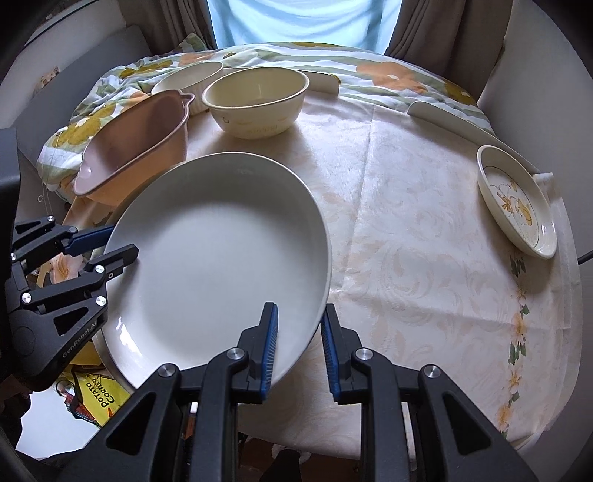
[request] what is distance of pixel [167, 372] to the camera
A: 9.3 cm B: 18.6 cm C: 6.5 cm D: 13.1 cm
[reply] C
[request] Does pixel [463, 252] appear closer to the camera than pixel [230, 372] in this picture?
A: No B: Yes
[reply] A
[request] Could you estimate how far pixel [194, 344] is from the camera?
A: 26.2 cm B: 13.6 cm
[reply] B
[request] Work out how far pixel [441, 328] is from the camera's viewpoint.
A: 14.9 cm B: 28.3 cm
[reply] A
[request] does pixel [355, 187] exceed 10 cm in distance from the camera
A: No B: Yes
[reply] B
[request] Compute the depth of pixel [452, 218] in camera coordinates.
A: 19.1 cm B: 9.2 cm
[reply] A
